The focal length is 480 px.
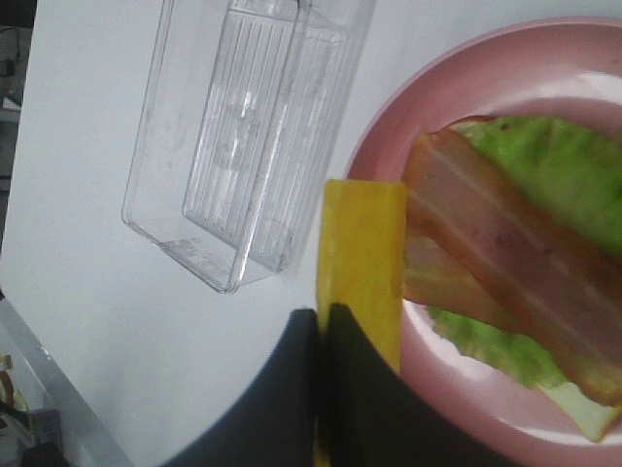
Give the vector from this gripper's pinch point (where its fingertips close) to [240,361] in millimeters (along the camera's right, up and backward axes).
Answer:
(-54, -79, -250)

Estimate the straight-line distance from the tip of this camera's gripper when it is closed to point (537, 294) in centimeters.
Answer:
12.9

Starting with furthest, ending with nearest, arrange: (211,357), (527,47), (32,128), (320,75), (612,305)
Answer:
(32,128), (211,357), (320,75), (527,47), (612,305)

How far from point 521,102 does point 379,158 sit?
76mm

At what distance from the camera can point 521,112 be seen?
23.7 centimetres

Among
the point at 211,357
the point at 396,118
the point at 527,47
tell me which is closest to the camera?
the point at 527,47

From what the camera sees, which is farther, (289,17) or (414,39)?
(289,17)

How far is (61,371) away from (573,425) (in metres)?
0.524

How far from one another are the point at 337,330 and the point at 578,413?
0.525 feet

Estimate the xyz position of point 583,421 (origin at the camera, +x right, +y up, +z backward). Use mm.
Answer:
(114, -86, -205)

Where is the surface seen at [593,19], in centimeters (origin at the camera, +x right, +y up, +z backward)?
(11.4, 7.9, -19.9)

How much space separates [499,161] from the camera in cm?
22.5

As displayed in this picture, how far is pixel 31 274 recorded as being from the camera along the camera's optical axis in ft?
1.967

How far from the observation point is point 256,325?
1.182 feet

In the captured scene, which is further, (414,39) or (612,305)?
(414,39)

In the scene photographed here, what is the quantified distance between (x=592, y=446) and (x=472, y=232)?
106mm

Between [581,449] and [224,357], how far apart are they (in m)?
0.251

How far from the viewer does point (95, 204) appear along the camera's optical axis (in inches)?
19.82

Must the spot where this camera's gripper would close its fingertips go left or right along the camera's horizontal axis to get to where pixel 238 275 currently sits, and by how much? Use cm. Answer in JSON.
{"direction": "left", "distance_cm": 4.6}

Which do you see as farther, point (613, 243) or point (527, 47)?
point (527, 47)

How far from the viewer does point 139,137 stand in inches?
14.44

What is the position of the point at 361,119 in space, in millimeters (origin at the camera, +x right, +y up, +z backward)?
(31, 61, -305)

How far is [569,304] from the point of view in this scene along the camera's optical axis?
7.82 inches

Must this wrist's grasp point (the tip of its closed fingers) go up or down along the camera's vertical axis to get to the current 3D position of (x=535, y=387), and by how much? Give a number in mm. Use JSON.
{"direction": "down", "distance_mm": 49}

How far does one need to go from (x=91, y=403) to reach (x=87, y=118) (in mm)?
297

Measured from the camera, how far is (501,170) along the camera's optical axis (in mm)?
224

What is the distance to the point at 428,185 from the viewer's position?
240 millimetres
